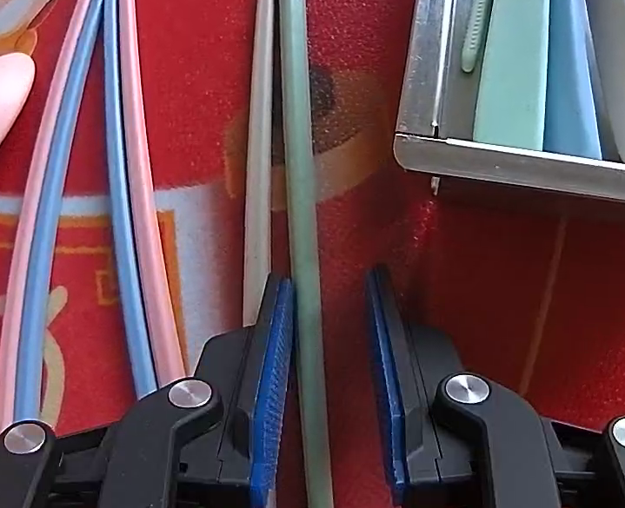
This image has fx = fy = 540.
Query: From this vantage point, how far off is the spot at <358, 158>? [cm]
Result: approximately 13.7 cm
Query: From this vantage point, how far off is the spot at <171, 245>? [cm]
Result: approximately 14.1 cm
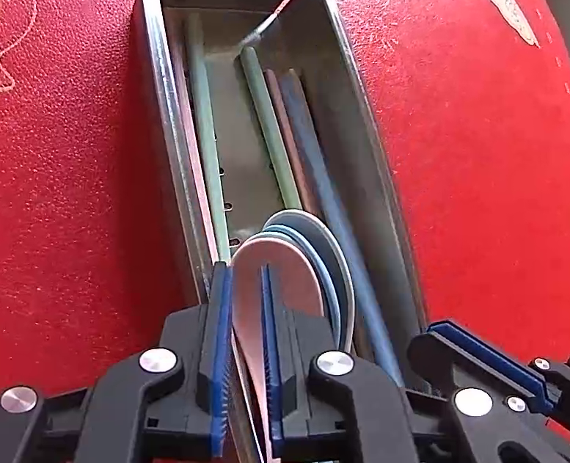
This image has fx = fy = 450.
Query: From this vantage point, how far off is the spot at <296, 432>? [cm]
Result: approximately 7.3 cm
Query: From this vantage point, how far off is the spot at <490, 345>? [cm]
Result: approximately 15.7 cm
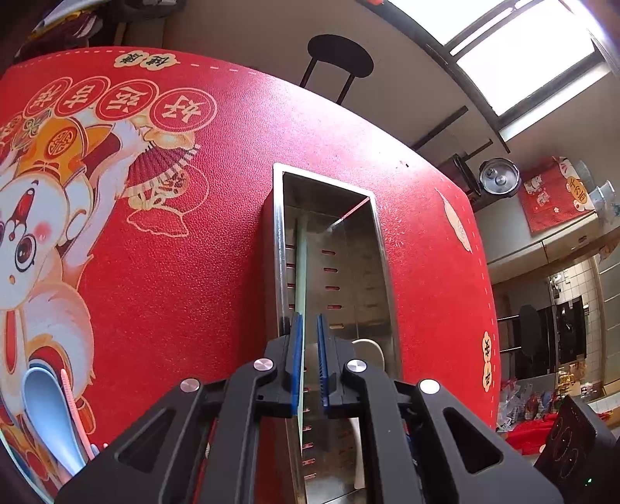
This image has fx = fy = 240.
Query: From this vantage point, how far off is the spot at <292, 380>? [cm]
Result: approximately 7.4 cm
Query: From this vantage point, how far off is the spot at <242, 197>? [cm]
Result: approximately 18.5 cm
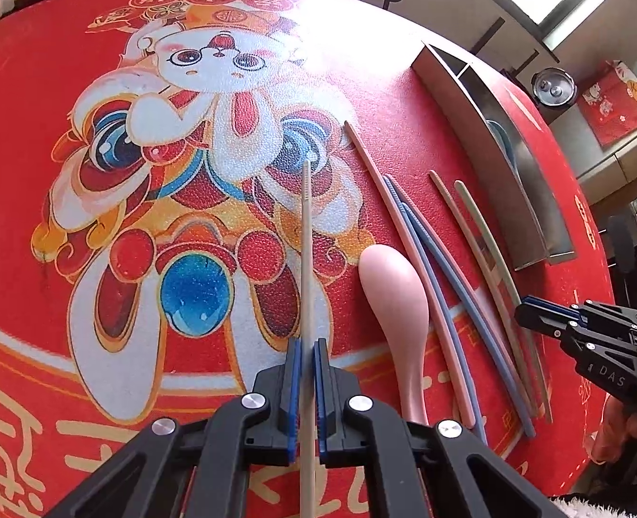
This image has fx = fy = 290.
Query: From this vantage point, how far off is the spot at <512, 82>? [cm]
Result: approximately 93.2 cm
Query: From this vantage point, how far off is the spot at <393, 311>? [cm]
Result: approximately 14.1 cm
